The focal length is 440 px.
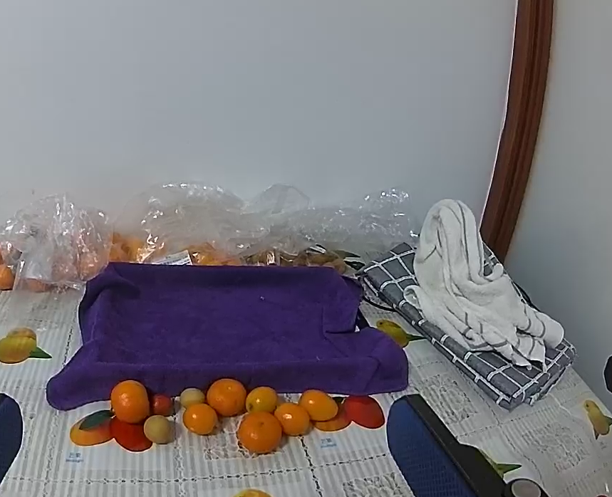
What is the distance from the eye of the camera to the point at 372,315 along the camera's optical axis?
0.630m

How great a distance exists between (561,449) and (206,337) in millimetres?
468

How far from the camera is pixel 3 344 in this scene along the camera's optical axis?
421mm

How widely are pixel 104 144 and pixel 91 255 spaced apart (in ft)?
0.587

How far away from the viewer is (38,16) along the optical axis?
19.17 inches

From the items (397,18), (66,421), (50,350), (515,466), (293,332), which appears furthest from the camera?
(397,18)

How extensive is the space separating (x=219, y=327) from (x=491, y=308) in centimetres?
36.4

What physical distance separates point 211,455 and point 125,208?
1.351 feet

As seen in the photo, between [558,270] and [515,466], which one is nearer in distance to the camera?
[515,466]

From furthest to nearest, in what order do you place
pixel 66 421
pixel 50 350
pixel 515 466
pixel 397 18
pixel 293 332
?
pixel 397 18
pixel 293 332
pixel 50 350
pixel 515 466
pixel 66 421

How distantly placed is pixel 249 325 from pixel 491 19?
70.0 centimetres

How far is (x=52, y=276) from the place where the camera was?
0.524 metres

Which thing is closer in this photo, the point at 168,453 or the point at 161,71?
the point at 168,453

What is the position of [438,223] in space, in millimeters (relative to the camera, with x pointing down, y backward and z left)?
(-40, -678, -214)

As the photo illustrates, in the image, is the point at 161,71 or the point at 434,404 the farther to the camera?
the point at 161,71

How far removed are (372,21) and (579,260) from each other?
0.535 metres

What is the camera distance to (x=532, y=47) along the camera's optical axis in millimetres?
698

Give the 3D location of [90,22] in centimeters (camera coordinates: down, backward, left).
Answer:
(-33.9, -52.0, 29.4)

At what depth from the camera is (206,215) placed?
0.644 meters

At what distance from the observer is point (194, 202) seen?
2.093 feet

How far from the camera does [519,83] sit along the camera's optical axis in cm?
73.4

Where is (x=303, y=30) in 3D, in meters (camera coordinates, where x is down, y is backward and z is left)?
(-0.336, -0.620, -0.010)

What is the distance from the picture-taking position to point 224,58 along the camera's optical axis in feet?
1.991
